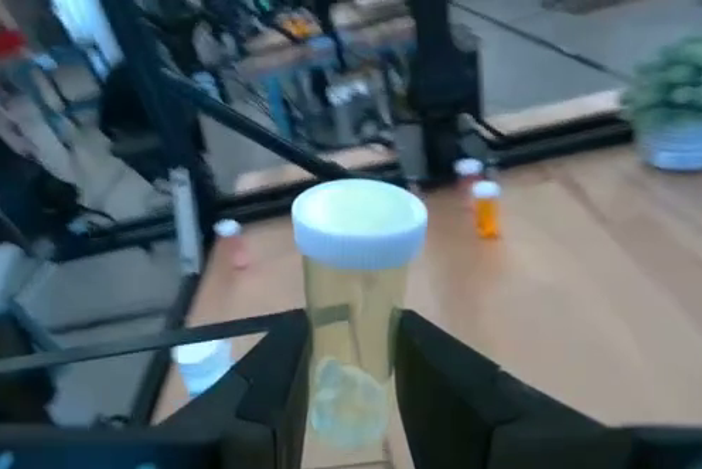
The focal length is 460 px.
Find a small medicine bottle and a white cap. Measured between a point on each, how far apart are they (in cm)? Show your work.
Small medicine bottle: pixel (486, 189), depth ≈ 49.5 cm
White cap: pixel (360, 218), depth ≈ 8.6 cm
Gap in the image plane ≈ 19.1 cm
Depth gap = 49.5 − 8.6 = 40.9 cm
Distance = √(gap in the image plane² + depth gap²) = √(19.1² + 40.9²) = 45.1 cm
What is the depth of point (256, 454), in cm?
4.9
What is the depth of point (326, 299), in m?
0.09
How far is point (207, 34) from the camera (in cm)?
187.2
